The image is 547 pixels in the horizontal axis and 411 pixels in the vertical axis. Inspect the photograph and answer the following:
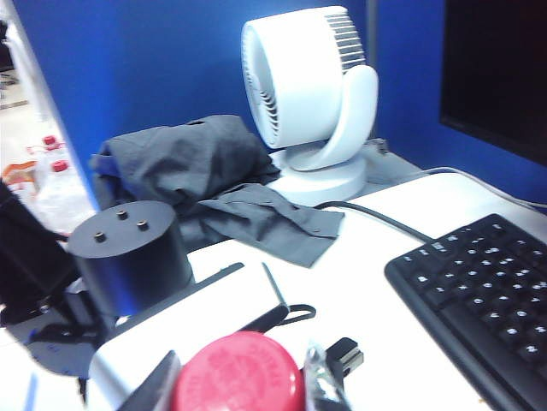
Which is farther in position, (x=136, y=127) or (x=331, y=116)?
(x=136, y=127)

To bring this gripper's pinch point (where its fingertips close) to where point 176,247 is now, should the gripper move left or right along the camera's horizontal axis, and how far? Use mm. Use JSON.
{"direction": "left", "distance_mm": 48}

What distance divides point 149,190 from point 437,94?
0.47m

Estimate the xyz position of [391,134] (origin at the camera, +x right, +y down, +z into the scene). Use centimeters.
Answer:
(22.9, -14.2, 79.1)

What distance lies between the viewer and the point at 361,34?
75.3 cm

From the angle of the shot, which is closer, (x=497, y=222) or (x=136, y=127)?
(x=497, y=222)

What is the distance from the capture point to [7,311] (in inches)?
9.06

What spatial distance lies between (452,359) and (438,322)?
0.03m

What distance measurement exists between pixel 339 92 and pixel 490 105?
0.727 feet

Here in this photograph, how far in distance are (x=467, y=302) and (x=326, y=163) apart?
330 mm

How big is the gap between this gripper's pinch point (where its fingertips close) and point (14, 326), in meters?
0.20

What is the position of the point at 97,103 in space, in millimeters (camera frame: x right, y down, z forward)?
(-286, -160, 618)

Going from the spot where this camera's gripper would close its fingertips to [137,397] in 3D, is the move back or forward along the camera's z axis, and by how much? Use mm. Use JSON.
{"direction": "back", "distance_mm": 19}

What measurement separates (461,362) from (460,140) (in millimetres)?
392

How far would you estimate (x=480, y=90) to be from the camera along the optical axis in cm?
37.1

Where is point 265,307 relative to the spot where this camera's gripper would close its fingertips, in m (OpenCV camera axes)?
(0.004, -0.001, 0.041)

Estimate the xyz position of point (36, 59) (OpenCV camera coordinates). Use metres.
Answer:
(-0.350, -0.209, 0.564)

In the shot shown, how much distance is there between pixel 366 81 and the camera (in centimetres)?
53.6

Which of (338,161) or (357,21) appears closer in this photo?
(338,161)

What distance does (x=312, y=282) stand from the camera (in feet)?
1.44

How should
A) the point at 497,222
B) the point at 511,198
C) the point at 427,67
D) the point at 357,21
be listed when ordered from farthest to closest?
1. the point at 357,21
2. the point at 427,67
3. the point at 511,198
4. the point at 497,222

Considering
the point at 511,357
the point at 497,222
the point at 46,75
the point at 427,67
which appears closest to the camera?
the point at 511,357

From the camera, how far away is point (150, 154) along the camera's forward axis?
495 mm

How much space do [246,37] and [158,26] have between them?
141 mm

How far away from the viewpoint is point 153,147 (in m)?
0.50

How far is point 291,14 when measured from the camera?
559mm

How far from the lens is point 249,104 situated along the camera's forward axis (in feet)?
2.34
